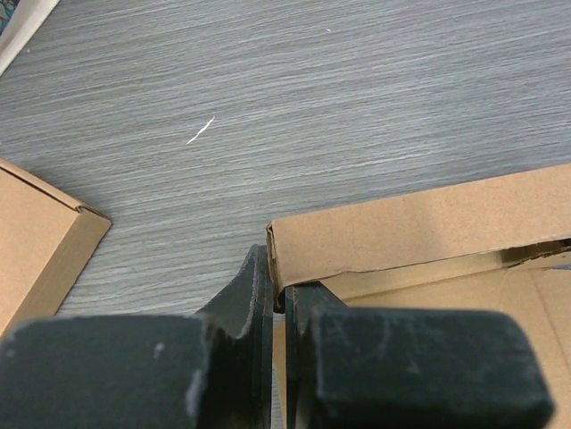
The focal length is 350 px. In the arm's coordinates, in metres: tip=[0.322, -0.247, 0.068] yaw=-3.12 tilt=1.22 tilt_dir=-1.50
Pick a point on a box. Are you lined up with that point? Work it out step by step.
Box: at (476, 245)
Spot straight below the gripper: (278, 259)
Error right in the picture ≈ 0.064 m
Error up in the picture ≈ -0.007 m (measured parallel to the ground, though from here the point appears above the landing spot)
Picture right, in the arm's axes = (cos(yaw), sin(yaw)) = (cos(-3.12), sin(-3.12)) = (-1.000, -0.022)
Picture up, in the arm's axes = (-sin(yaw), cos(yaw)) = (0.022, -1.000)
Move = error right × picture right + error up × picture up = 0.064 × (-1.000, -0.022) + (-0.007) × (0.022, -1.000) = (-0.064, 0.006) m
Goal = tip + move = (0.322, -0.247) + (-0.064, 0.006) = (0.258, -0.241) m
Length of the move = √((-0.064)² + 0.006²) = 0.064 m
Lined up (within 0.02 m)? 0.064 ≥ 0.02, so no
